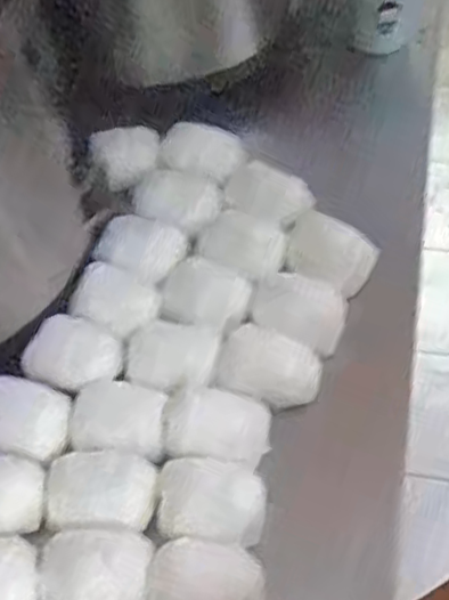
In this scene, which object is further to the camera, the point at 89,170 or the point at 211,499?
the point at 89,170

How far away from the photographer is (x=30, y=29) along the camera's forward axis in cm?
65.8

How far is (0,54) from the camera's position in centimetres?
64.0

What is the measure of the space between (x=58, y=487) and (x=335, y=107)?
2.271 ft

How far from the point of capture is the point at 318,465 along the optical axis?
65.8 cm

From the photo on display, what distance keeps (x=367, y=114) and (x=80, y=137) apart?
1.596 feet

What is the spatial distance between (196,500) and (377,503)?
160 millimetres

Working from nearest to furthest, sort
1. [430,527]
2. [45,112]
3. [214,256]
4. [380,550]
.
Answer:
[380,550], [45,112], [214,256], [430,527]

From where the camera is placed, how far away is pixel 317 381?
69.4cm

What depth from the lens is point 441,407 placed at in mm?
1496

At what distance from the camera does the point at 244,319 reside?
71.3cm

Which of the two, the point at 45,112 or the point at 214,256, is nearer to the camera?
the point at 45,112

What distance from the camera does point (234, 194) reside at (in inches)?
31.77

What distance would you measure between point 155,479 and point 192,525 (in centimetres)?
5.0

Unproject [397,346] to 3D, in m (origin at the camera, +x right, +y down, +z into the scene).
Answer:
(0.166, 0.044, 0.724)

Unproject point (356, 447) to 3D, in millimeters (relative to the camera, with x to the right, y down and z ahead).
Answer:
(118, 132, 671)

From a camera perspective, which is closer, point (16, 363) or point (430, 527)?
point (16, 363)

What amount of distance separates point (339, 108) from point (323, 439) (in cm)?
57.7

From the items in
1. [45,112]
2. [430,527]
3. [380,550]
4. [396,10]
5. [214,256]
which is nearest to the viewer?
[380,550]

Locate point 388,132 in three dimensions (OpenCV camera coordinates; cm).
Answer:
(23.2, -23.5, 109.1)

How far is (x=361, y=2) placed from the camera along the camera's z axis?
0.908 metres

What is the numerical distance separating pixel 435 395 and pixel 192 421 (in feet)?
3.165

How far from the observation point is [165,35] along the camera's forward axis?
39.05 inches
